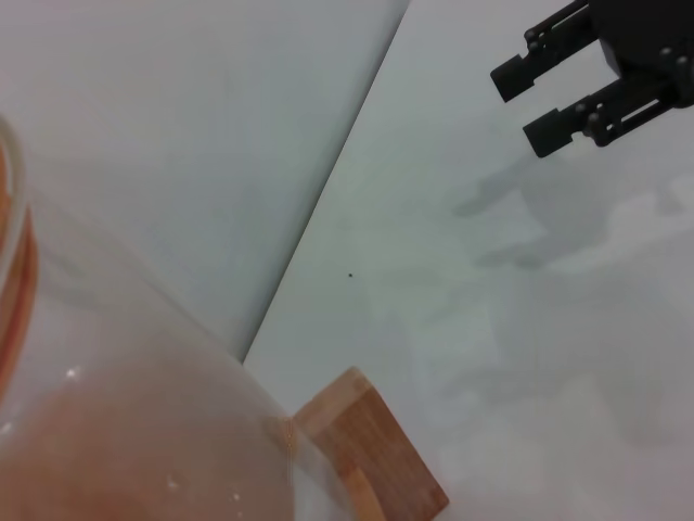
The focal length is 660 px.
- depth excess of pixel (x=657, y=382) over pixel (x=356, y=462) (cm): 5.9
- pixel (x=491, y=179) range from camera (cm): 44.9
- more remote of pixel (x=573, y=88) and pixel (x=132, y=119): pixel (x=573, y=88)
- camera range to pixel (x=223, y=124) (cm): 44.3
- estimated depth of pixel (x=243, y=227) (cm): 46.4
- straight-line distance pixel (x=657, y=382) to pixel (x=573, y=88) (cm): 23.2
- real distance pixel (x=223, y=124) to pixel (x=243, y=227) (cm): 7.2
